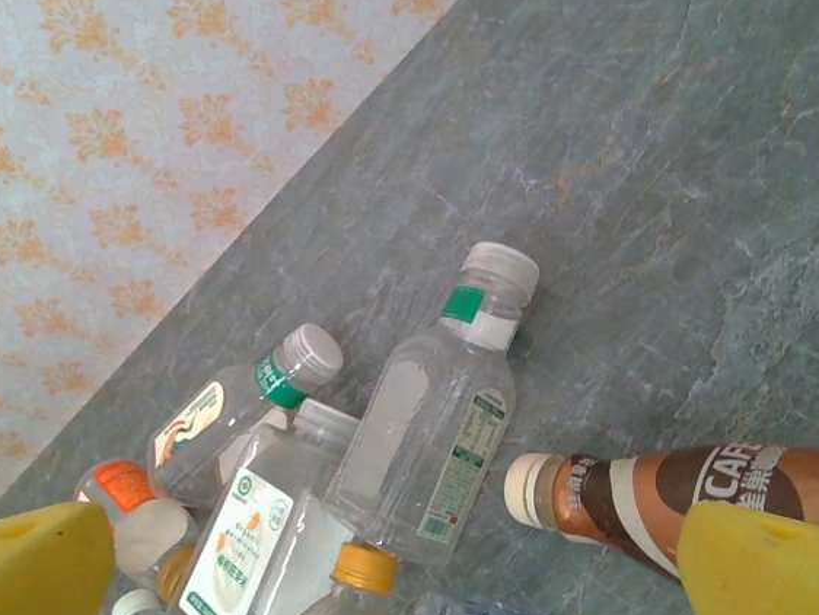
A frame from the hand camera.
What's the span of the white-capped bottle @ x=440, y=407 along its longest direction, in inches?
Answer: 6.3 inches
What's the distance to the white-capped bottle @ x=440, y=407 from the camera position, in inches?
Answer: 10.5 inches
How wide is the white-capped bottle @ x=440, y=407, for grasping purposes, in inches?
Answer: 2.7 inches
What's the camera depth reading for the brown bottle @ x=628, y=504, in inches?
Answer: 8.0 inches
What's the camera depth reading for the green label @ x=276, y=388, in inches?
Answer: 14.8 inches
